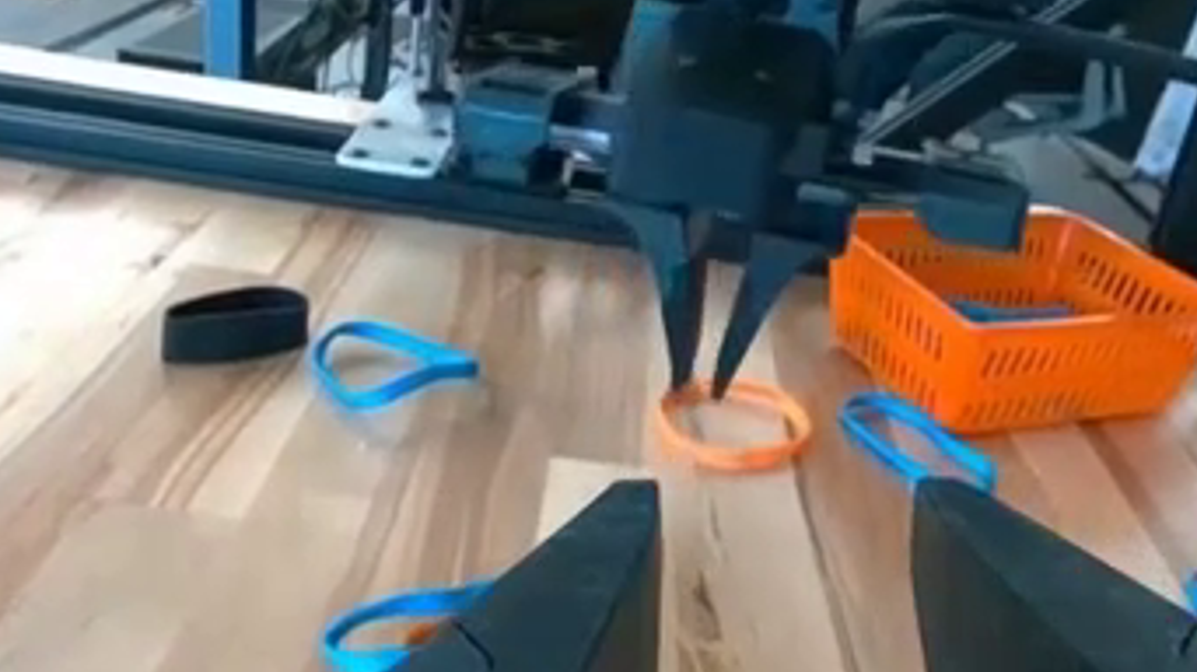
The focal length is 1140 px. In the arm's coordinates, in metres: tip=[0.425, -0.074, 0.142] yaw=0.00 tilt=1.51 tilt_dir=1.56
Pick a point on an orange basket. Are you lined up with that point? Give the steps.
Orange basket: pixel (943, 323)
Going straight down, the gripper lands: below the image
Offset right in the image ≈ 0.100 m
Offset up in the image ≈ 0.308 m
Image right, in the arm's axes = (cos(yaw), sin(yaw)) = (cos(0.00), sin(0.00)) = (1.000, 0.000)
Image up, in the arm's axes = (-sin(yaw), cos(yaw)) = (0.000, 1.000)
Move = offset right × image right + offset up × image up = 0.100 × (1.000, 0.000) + 0.308 × (0.000, 1.000) = (0.100, 0.308) m
New position = tip + move = (0.425, -0.074) + (0.100, 0.308) = (0.525, 0.234) m
Length of the move = √(0.100² + 0.308²) = 0.324 m
Lined up (within 0.02 m)? 0.324 ≥ 0.02, so no
